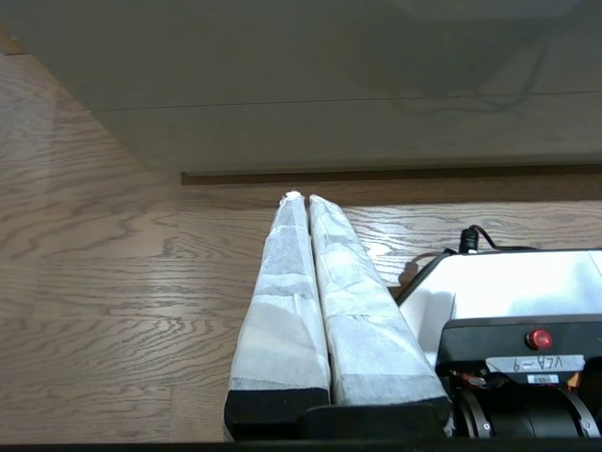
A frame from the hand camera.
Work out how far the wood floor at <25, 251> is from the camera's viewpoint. 33.6 inches
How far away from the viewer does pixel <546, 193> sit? 35.2 inches
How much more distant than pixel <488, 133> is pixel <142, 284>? 4.6 inches
